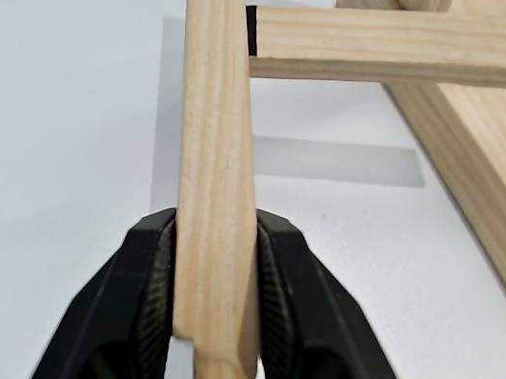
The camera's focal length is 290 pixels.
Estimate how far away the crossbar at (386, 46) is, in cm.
12.0
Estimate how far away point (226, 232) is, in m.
0.078
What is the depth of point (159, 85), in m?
0.185
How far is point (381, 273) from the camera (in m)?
0.138
